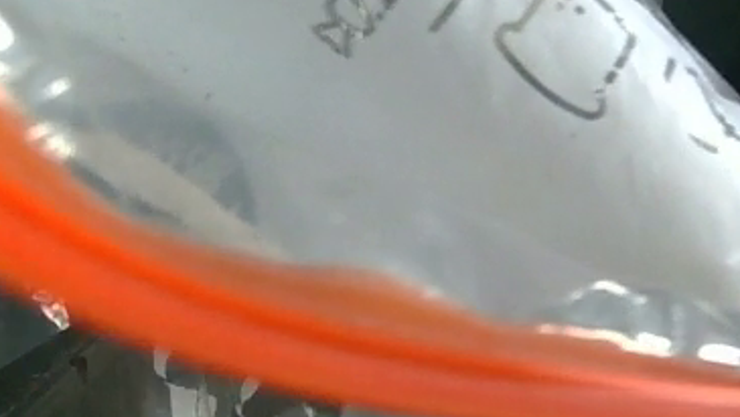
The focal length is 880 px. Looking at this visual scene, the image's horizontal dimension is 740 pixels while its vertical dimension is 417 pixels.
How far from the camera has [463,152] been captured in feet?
0.321

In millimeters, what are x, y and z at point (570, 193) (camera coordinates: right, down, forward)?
(22, -2, 98)

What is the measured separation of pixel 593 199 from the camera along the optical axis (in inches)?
3.85

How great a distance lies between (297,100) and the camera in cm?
9.8

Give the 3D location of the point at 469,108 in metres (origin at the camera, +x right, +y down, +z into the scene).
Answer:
(0.011, -0.011, 0.097)

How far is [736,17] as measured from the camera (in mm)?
198

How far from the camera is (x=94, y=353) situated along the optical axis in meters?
0.119

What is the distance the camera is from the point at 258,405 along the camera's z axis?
0.230 meters

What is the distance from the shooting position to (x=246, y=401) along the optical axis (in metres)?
0.225

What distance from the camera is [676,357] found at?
94 millimetres

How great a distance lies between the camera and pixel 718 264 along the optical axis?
0.098m
